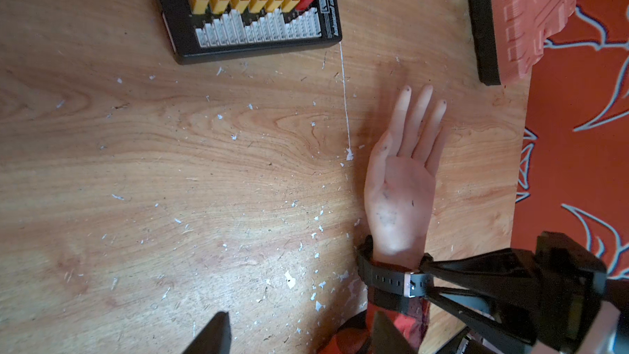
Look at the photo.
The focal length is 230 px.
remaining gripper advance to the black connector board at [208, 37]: 5 in
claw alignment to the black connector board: Left 2 in, up 4 in
